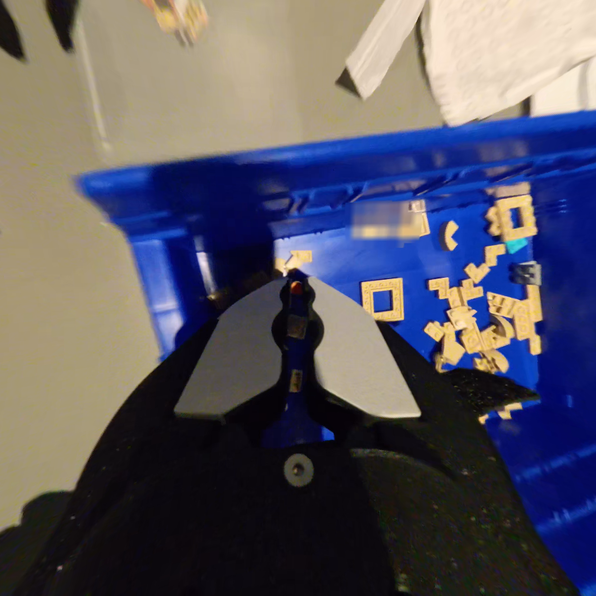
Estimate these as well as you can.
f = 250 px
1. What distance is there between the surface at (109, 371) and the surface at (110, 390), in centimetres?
1.3
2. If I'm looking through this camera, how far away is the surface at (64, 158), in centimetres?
15.0
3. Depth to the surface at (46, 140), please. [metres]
0.148
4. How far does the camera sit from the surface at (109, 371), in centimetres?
16.8
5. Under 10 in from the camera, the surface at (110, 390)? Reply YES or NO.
YES
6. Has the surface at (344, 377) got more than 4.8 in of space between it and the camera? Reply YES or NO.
NO
